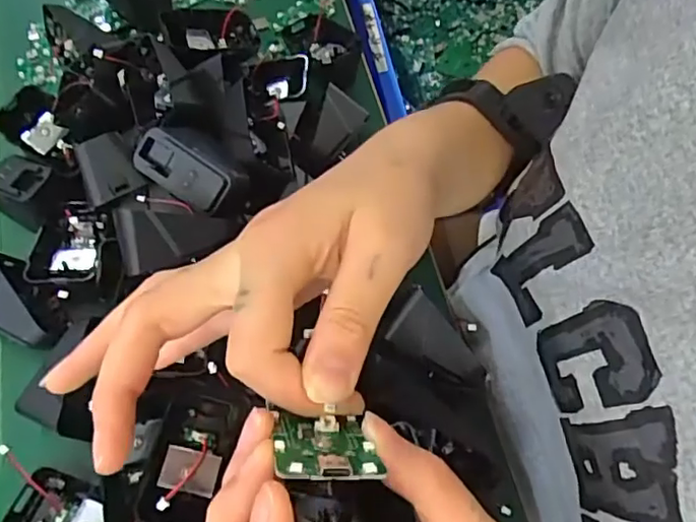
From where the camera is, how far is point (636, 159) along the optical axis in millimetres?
226

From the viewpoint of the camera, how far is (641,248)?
223mm

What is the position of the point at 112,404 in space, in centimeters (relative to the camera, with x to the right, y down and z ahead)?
(-7.7, 4.6, 19.8)

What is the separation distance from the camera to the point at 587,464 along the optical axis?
27.4 cm

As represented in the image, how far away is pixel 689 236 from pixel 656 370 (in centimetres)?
5.5

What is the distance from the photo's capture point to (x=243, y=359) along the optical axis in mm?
193

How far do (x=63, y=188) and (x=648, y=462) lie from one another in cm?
38.4

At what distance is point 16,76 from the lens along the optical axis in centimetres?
48.2

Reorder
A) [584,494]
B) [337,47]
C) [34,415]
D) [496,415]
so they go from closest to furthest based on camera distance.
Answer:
[584,494] < [34,415] < [496,415] < [337,47]

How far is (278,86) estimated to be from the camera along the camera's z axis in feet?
1.535

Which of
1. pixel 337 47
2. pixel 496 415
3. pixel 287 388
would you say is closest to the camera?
pixel 287 388

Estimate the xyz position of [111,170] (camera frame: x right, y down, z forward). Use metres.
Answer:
(-0.151, -0.059, 0.381)

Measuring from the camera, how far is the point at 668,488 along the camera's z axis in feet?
0.739

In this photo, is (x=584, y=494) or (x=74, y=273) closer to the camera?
(x=584, y=494)

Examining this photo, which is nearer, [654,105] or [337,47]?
[654,105]

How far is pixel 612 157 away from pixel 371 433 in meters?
0.140

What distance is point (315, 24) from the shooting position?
501mm

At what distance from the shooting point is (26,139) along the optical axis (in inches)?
17.08

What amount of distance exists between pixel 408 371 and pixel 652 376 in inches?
6.89

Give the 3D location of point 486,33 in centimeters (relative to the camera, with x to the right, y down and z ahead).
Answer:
(18.4, -30.4, 79.1)

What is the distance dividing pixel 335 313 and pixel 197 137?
22.5 cm

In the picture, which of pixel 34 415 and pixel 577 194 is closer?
pixel 577 194

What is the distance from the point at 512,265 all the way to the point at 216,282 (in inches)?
5.83
